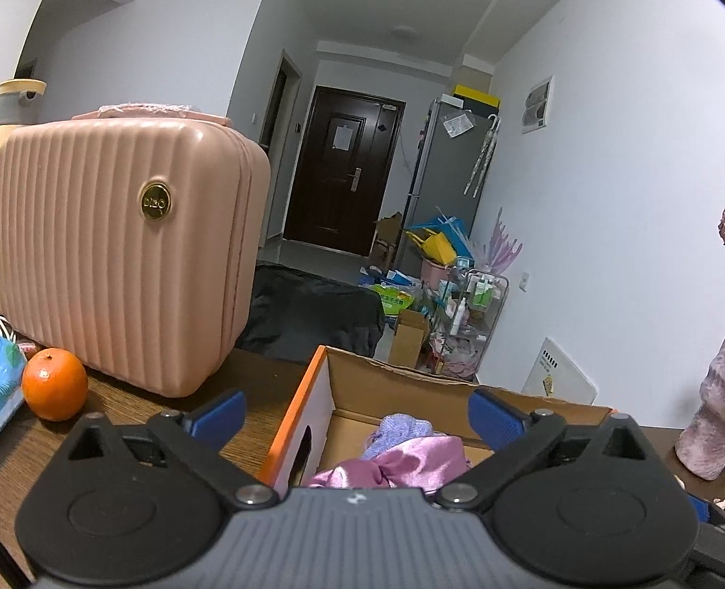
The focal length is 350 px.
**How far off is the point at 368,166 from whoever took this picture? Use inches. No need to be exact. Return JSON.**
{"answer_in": 170}

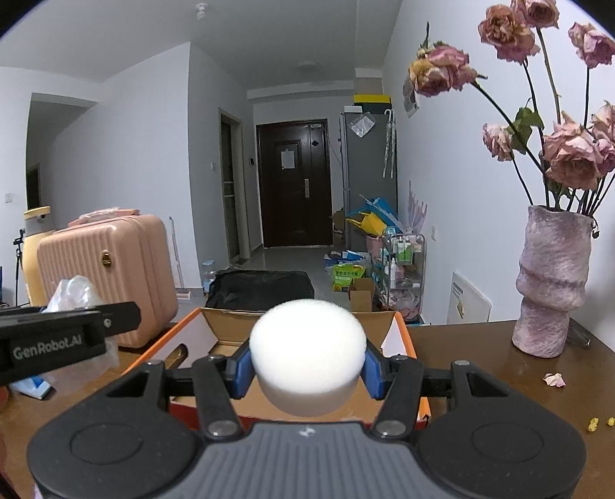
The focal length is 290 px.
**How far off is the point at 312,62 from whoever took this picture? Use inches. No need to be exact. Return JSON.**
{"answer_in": 117}

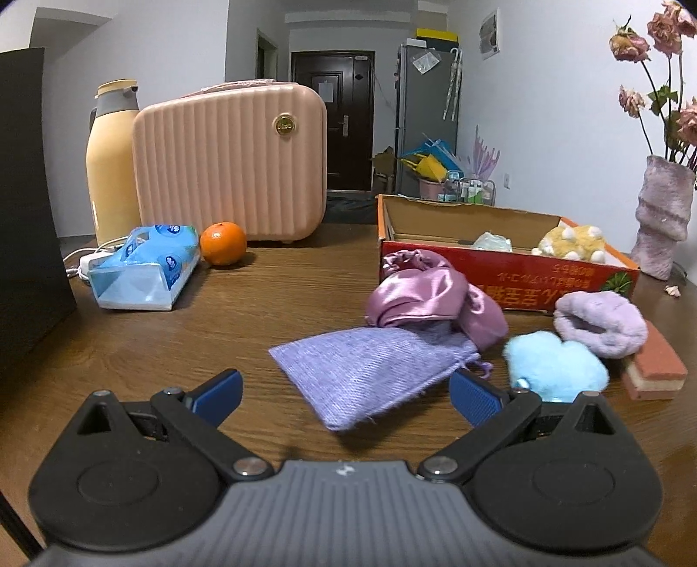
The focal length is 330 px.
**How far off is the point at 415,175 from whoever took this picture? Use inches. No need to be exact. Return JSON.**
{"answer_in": 108}

